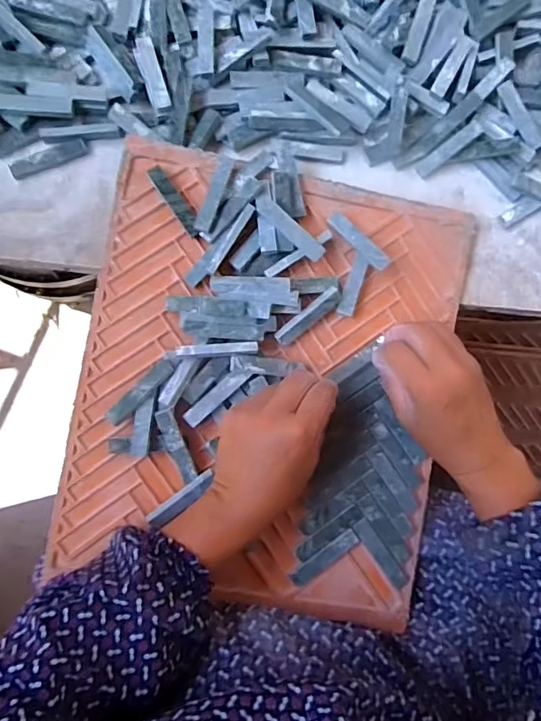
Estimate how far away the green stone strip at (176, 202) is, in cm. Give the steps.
Endpoints: (150, 169), (198, 235)
Real span ≈ 6.5 cm
Apparent span = √((198 − 150)² + (235 − 169)²) = 82 px
Focal length ≈ 510 px
Depth = focal length × real span / apparent span = 510 × 6.5 / 82 = 40.4 cm
